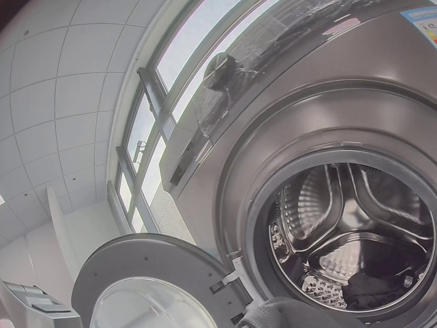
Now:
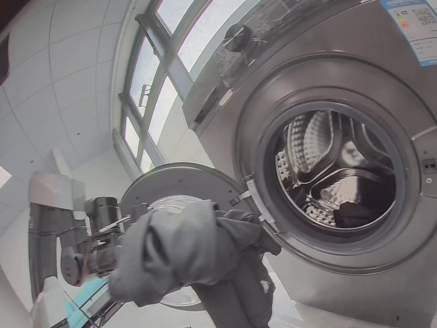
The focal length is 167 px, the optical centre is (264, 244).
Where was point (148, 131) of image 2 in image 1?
[141, 188]
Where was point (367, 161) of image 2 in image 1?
[372, 221]
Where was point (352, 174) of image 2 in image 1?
[356, 238]
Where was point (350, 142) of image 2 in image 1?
[352, 201]
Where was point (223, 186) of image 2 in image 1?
[202, 267]
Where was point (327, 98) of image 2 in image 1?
[345, 145]
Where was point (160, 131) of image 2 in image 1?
[156, 188]
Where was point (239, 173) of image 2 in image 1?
[223, 247]
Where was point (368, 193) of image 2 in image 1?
[373, 257]
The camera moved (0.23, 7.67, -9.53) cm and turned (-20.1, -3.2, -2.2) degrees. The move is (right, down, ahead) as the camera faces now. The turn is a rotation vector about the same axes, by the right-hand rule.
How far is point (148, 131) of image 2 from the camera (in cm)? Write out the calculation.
In image 1: (141, 188)
Lens distortion: too large to triangulate
Estimated depth ≈ 190.8 cm
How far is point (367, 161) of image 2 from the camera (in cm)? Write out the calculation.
In image 1: (372, 221)
Lens distortion: too large to triangulate
Estimated depth ≈ 43.9 cm
